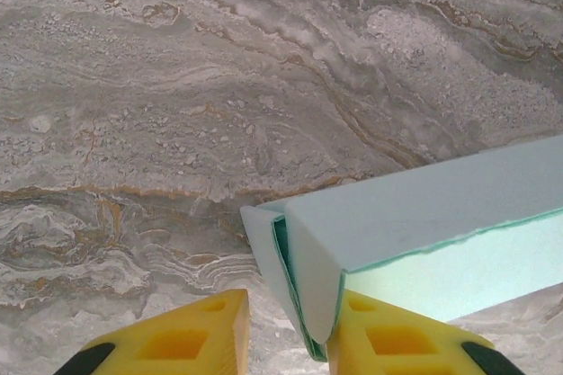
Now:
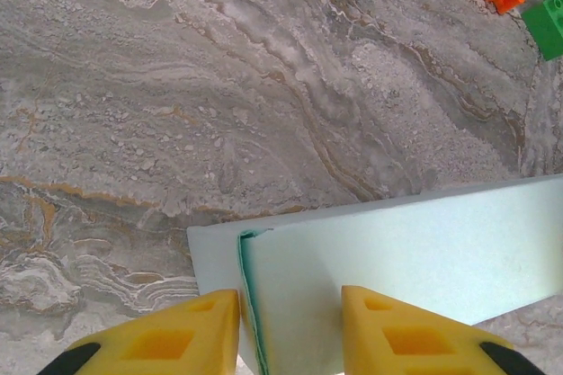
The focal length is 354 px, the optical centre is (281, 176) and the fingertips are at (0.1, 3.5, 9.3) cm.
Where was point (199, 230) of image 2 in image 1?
[249, 210]
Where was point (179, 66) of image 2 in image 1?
[204, 68]
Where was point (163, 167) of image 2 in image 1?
[204, 159]
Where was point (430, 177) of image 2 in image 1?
[473, 129]
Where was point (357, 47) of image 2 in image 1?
[371, 15]
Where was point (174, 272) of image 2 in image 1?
[228, 252]
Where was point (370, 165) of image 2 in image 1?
[403, 126]
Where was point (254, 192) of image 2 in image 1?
[290, 170]
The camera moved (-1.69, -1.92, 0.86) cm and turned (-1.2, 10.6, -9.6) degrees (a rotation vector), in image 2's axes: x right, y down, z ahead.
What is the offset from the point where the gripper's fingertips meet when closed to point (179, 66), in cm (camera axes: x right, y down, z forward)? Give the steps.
Match in image 1: (204, 68)
Lens distortion: small
Corrected for the turn = (204, 68) rotated by (1.2, -10.6, 9.6) degrees = (153, 36)
Shift in y = 36 - 66 = -30 px
Pixels from centre = 36 - 176 = -140 px
Depth = (focal length * move down - pixels from centre * move ahead) / shift = (354 * (-1.92) - (-140) * 0.86) / (-30) = (-679.68 - (-120.4)) / (-30) = -559.28 / (-30) = 18.6 cm
Right of the camera = (x - centre x) * depth / focal length = (179 - 281) * 18.6 / 354 = -5.4 cm
Down from the camera = (y - centre y) * depth / focal length = (66 - 176) * 18.6 / 354 = -5.8 cm
From the fingertips = (right, down, depth) - fingertips = (-5.4, -5.8, 18.6) - (0.1, 3.5, 9.3) = (-5.5, -9.3, 9.3) cm
Is that point where the fingertips would close? no
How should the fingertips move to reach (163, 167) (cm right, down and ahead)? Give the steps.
Match in image 1: (204, 159)
Lens distortion: small
Corrected for the turn = (204, 159) rotated by (1.2, -10.6, 9.6) degrees = (137, 131)
Shift in y = 131 - 167 = -36 px
Pixels from centre = 131 - 176 = -45 px
Depth = (focal length * move down - pixels from centre * move ahead) / shift = (354 * (-1.92) - (-45) * 0.86) / (-36) = (-679.68 - (-38.7)) / (-36) = -640.98 / (-36) = 17.8 cm
Right of the camera = (x - centre x) * depth / focal length = (163 - 281) * 17.8 / 354 = -5.9 cm
Down from the camera = (y - centre y) * depth / focal length = (167 - 176) * 17.8 / 354 = -0.5 cm
From the fingertips = (right, down, depth) - fingertips = (-5.9, -0.5, 17.8) - (0.1, 3.5, 9.3) = (-6.0, -4.0, 8.5) cm
Is that point where the fingertips would close? no
